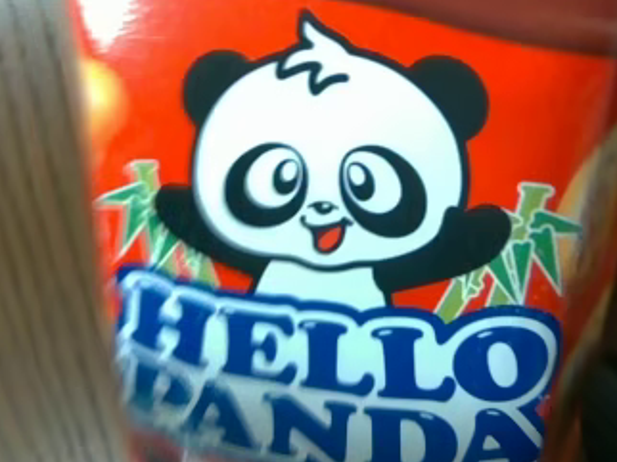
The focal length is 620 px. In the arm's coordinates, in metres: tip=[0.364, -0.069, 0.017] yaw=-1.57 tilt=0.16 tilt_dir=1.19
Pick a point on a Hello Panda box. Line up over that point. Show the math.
Hello Panda box: pixel (353, 217)
Where the gripper would land: (268, 404)
Error right in the image ≈ 0.011 m
Error up in the image ≈ 0.037 m
Image right, in the arm's axes = (cos(yaw), sin(yaw)) = (cos(-1.57), sin(-1.57)) = (0.001, -1.000)
Image up, in the arm's axes = (-sin(yaw), cos(yaw)) = (1.000, 0.001)
Move = error right * image right + error up * image up = 0.011 * (0.001, -1.000) + 0.037 * (1.000, 0.001) = (0.037, -0.011) m
Target = tip + move = (0.364, -0.069) + (0.037, -0.011) = (0.401, -0.080) m
Distance to move = sqrt(0.037^2 + (-0.011)^2) = 0.039 m
Lined up to begin with (within 0.02 m)? 0.039 >= 0.02, so no
